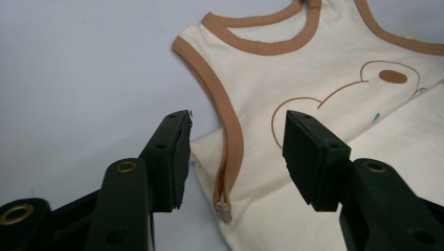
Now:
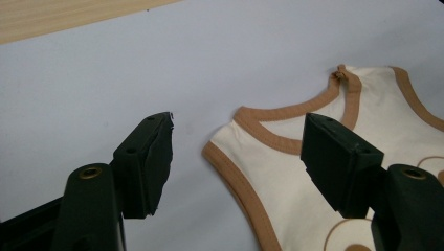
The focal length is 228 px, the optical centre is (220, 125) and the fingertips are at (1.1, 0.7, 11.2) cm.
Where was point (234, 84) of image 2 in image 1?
out of view
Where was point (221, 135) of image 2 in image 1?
[189, 32]
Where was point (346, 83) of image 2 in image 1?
[308, 1]
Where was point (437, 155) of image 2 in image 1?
[381, 59]
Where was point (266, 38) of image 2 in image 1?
out of view
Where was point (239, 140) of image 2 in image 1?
[205, 38]
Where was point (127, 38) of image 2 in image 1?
out of view
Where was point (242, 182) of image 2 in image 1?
[204, 66]
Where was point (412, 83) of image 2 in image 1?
[367, 1]
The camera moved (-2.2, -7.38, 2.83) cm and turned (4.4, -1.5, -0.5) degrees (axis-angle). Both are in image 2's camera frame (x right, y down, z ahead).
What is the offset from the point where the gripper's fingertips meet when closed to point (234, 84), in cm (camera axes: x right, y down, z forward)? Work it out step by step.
Same point in image 1: out of view, so can't triangulate
Depth by eye: about 20.7 cm
Right of the camera = (x - centre x) * depth / focal length = (234 - 220) * 20.7 / 228 = 1.3 cm
Down from the camera = (y - centre y) * depth / focal length = (84 - 125) * 20.7 / 228 = -3.7 cm
From the fingertips = (right, down, depth) - fingertips = (1.3, -3.7, 20.7) - (1.1, 0.7, 11.2) = (0.2, -4.4, 9.5) cm
Would closing now pinch that exact spot? no
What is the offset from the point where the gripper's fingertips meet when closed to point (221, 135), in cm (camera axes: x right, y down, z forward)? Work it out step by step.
Same point in image 1: (189, 32)
Lens distortion: small
With the camera's turn undone = (189, 32) rotated by (-4.4, 1.5, 0.5) degrees = (197, 52)
Shift in y = 52 - 135 = -83 px
Pixels from centre = 52 - 125 = -73 px
Depth = (focal length * move down - pixels from centre * move ahead) / shift = (228 * (-7.38) - (-73) * 2.83) / (-83) = (-1682.64 - (-206.59)) / (-83) = -1476.05 / (-83) = 17.8 cm
Right of the camera = (x - centre x) * depth / focal length = (221 - 220) * 17.8 / 228 = 0.1 cm
Down from the camera = (y - centre y) * depth / focal length = (135 - 125) * 17.8 / 228 = 0.8 cm
From the fingertips = (right, down, depth) - fingertips = (0.1, 0.8, 17.8) - (1.1, 0.7, 11.2) = (-1.0, 0.1, 6.6) cm
Would closing now pinch that exact spot? no
